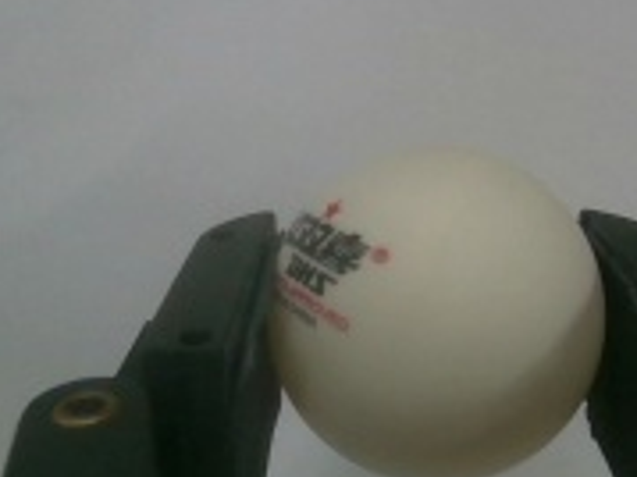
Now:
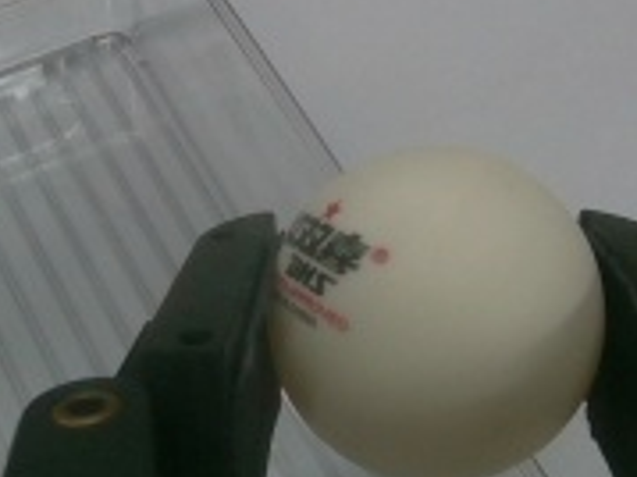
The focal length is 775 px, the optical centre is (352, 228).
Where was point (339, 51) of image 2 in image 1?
out of view
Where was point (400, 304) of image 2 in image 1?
moved
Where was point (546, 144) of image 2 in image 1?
[41, 20]
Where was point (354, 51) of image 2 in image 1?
out of view
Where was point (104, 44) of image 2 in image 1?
out of view
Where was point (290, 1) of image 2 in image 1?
out of view
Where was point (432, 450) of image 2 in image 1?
on the gripper
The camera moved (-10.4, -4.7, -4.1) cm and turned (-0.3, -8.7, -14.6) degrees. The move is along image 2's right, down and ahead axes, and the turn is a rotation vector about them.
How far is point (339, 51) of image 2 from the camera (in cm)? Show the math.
Match in image 1: out of view, so can't triangulate
Depth by eye ≈ 26.7 cm
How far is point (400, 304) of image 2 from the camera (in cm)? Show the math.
Match in image 1: it moved, so can't triangulate
Depth by eye ≈ 6.9 cm
